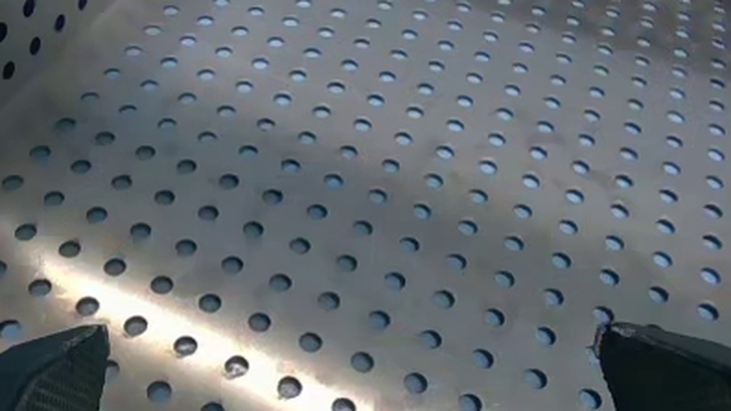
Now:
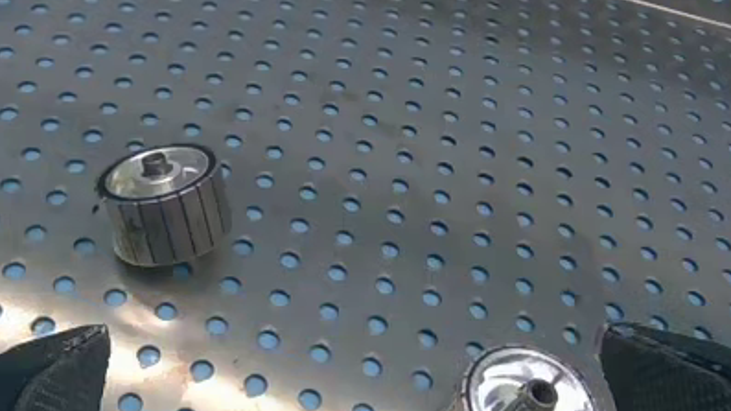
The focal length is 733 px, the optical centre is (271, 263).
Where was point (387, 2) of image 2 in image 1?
[598, 36]
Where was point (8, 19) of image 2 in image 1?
[209, 40]
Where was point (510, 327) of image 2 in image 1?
out of view
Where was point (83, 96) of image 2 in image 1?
[282, 124]
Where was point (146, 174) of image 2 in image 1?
moved
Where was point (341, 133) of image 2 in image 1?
[549, 179]
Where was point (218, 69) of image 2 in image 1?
[418, 101]
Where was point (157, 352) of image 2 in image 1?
[354, 406]
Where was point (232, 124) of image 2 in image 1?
[434, 162]
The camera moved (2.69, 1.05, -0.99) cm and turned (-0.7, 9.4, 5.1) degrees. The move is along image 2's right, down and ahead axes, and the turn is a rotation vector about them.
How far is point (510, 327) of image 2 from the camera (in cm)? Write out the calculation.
Same point in image 1: out of view, so can't triangulate
Depth ≈ 25.1 cm
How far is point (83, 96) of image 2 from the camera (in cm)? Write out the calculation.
Same point in image 1: (282, 124)
Lens distortion: small
Corrected for the turn = (282, 124) rotated by (0.7, -9.4, -5.1) degrees = (148, 118)
Parallax in x = 148 - 83 = 65 px
Pixels from centre = 148 - 271 = -123 px
Depth = (focal length · move right - pixels from centre · move ahead) / parallax = (733 · 2.69 - (-123) · (-0.99)) / 65 = (1971.77 - 121.77) / 65 = 1850 / 65 = 28.5 cm
